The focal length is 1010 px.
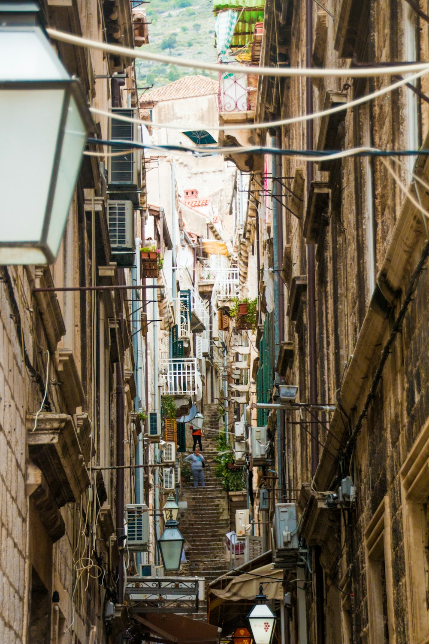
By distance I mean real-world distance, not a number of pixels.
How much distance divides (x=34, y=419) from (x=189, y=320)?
1886 inches

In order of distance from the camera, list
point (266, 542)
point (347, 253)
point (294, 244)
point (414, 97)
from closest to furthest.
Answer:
point (414, 97) < point (347, 253) < point (294, 244) < point (266, 542)

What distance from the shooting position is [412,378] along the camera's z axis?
20.3 ft

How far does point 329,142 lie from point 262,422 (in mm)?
21188

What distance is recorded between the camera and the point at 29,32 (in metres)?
4.05

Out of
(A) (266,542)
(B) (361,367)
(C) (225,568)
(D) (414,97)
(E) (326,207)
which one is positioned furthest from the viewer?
(C) (225,568)

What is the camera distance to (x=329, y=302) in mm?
12289

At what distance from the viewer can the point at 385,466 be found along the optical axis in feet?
24.7

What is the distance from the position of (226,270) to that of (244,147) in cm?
5528

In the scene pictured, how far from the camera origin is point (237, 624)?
27234 mm

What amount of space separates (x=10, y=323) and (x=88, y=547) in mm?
6601

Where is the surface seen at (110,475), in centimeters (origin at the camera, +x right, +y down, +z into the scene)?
(-188, 276, 1817)

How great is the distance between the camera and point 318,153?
3812 millimetres

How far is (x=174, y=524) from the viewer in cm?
1975

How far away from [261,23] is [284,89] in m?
5.67

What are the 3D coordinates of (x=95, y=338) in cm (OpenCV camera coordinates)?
(-168, 23, 1427)

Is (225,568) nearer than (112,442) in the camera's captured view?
No

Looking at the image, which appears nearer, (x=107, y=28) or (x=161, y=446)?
(x=107, y=28)

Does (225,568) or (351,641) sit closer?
(351,641)

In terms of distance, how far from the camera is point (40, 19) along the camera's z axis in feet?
13.5

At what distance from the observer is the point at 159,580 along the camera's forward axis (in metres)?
20.3

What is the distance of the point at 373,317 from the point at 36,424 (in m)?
2.54

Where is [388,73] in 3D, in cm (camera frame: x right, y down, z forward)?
(64, -91, 369)
